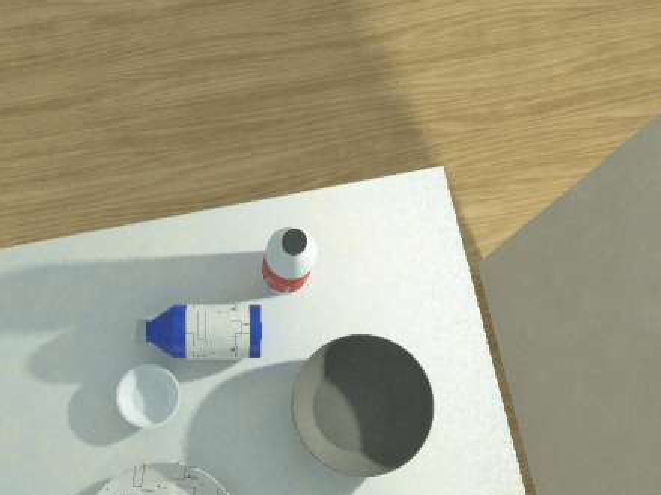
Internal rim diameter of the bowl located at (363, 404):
0.177 meters
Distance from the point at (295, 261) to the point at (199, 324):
0.151 meters
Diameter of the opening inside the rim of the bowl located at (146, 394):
0.075 meters
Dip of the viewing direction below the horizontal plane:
74 degrees
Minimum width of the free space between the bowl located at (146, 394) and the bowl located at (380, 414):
0.143 meters
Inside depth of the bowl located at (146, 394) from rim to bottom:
0.019 meters
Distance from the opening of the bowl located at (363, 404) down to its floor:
0.054 meters
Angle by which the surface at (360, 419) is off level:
0 degrees
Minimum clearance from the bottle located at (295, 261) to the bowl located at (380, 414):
0.084 meters
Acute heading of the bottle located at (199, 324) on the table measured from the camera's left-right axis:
1 degree
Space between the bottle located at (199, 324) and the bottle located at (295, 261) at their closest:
0.031 meters
